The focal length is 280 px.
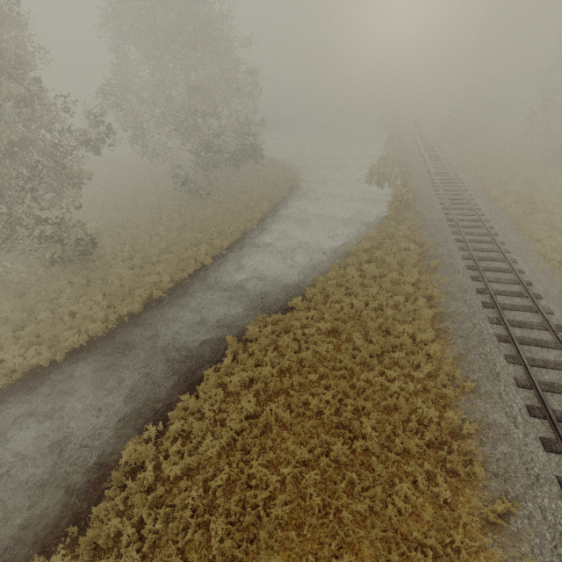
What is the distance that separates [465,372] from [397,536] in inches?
224

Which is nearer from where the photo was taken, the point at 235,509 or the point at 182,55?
the point at 235,509

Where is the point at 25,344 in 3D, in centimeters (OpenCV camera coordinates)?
(-1189, 297, 1310)

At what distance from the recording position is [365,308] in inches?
525

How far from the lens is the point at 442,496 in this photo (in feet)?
23.7

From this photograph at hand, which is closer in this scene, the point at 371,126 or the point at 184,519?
the point at 184,519

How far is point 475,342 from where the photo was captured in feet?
35.9

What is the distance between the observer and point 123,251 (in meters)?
19.8

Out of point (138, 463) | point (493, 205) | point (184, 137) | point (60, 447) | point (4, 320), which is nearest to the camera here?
point (138, 463)

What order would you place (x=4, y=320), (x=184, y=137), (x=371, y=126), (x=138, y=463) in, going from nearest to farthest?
(x=138, y=463)
(x=4, y=320)
(x=184, y=137)
(x=371, y=126)

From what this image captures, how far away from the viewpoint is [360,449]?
855 centimetres

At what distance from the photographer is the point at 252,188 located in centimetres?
2967

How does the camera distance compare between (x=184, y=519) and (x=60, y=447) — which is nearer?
(x=184, y=519)

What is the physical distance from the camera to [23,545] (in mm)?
7574

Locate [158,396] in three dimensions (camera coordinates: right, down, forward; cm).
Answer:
(-474, 447, 1088)

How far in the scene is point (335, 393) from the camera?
10141 mm

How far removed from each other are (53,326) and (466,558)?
1840 cm

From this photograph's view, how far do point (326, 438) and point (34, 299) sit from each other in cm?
1822

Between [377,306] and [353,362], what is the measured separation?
3438mm

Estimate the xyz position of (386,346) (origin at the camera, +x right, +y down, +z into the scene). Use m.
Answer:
(4.27, 2.64, 11.34)

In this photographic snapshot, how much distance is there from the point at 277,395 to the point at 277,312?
4593 millimetres

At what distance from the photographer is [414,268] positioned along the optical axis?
50.9 ft
